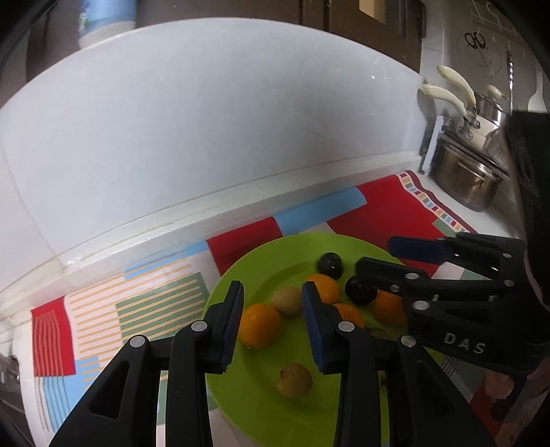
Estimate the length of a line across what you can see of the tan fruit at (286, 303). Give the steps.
True size ≈ 2.5 cm
Edge pixels: (286, 287), (286, 317)
Size in pixels = 317 - 287 = 30 px
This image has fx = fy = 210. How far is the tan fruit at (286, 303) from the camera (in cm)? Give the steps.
Depth = focal length · true size / size in pixels = 210 · 2.5 / 30 = 17.5 cm
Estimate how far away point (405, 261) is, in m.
0.22
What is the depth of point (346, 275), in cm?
20.4
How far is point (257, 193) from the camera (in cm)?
24.3
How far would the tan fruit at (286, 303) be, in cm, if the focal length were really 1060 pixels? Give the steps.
Depth = focal length · true size / size in pixels = 1060 · 2.5 / 30 = 88.3 cm
